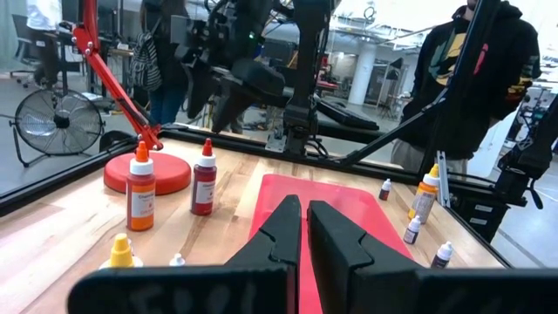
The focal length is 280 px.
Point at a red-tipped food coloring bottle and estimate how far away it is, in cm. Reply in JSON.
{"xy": [204, 168], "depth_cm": 42.3}
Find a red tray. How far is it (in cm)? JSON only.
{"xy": [353, 201], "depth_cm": 49.6}
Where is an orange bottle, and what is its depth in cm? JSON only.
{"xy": [140, 180], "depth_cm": 36.3}
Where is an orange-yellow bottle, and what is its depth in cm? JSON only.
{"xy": [427, 191], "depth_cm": 49.8}
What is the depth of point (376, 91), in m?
4.618
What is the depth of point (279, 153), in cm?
75.7
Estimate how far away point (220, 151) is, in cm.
74.6
